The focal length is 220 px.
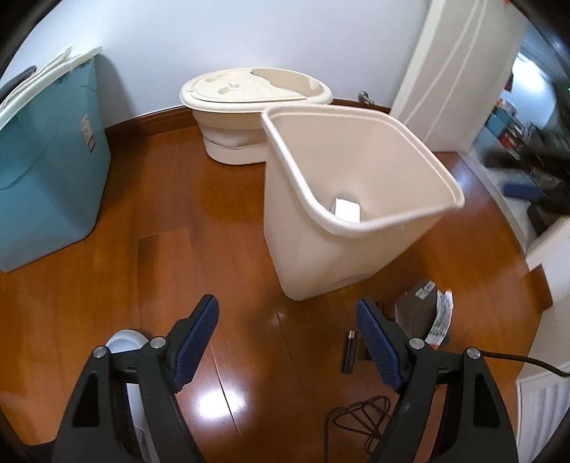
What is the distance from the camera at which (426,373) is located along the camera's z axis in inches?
2.09

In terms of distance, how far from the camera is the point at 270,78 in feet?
1.748

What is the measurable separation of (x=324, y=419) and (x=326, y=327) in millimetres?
172

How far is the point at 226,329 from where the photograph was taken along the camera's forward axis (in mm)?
334

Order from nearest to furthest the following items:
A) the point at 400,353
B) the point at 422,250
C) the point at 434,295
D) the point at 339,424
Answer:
the point at 400,353 → the point at 339,424 → the point at 434,295 → the point at 422,250

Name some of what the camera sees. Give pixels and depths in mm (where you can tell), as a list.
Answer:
- cream trash bin (342, 256)
- crinkly white-and-orange wrapper (442, 317): 336 mm
- grey carton (415, 306): 327 mm
- wood floor (125, 278): 347 mm

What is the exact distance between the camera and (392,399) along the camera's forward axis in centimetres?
29.4

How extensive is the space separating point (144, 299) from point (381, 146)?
0.494 meters

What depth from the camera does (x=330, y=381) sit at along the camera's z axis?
31.0 centimetres

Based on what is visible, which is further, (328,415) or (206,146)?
(206,146)

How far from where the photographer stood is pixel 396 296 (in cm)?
40.8

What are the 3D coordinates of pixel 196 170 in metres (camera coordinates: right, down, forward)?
(-0.219, -0.176, 0.508)

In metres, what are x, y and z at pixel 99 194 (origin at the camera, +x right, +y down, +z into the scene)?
(-0.483, -0.121, 0.424)

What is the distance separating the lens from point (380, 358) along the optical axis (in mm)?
77

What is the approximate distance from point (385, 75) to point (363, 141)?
25.64 inches

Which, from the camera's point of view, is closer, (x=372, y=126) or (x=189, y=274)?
(x=372, y=126)

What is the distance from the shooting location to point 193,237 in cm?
41.4

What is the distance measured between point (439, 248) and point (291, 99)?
52.5 centimetres
